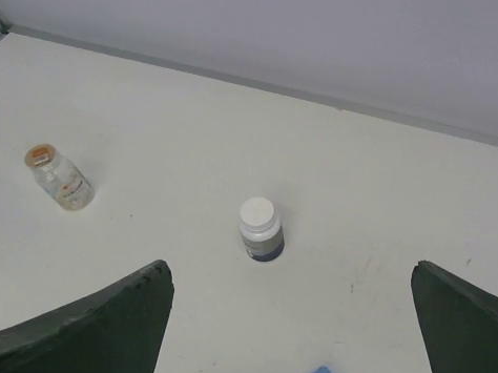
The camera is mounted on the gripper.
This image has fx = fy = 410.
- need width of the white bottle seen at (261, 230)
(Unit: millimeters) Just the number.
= 46
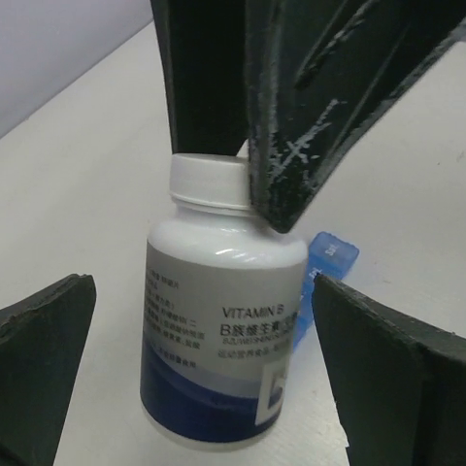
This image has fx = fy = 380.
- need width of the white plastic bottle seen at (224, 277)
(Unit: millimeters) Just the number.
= 46
